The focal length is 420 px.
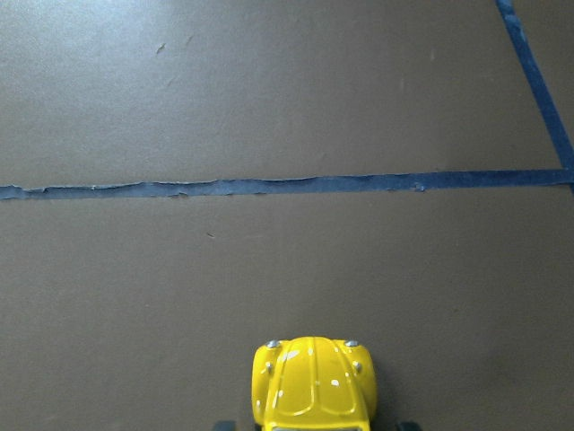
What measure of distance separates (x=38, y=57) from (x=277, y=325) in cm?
23.6

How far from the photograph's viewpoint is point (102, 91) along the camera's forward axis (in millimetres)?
257

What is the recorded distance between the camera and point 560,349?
0.18 meters

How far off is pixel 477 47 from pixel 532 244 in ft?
0.46

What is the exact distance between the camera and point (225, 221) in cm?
21.3

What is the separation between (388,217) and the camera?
0.21 m

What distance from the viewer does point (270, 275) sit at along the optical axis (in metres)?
0.20

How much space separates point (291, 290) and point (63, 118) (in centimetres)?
17.1

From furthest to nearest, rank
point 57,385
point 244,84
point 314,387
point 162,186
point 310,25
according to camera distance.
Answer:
point 310,25 → point 244,84 → point 162,186 → point 57,385 → point 314,387

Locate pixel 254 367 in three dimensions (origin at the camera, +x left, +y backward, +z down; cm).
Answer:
(1.3, -16.4, 5.9)

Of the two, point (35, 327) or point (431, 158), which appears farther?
point (431, 158)

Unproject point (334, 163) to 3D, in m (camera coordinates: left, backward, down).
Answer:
(-0.026, -0.228, -0.030)

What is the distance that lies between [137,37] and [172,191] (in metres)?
0.13

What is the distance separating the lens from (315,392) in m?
0.15

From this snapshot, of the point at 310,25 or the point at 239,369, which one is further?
the point at 310,25

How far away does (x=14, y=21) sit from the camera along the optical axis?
28.9 centimetres

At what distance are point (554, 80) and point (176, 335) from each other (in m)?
0.26

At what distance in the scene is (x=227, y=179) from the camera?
8.86 inches

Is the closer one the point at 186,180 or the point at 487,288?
the point at 487,288

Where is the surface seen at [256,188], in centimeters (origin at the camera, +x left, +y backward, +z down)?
(1.6, -22.2, -1.6)

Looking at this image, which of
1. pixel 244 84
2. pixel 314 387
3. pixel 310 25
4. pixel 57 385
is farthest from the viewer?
pixel 310 25

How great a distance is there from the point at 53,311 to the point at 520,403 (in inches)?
8.21

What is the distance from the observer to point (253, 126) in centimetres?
24.2
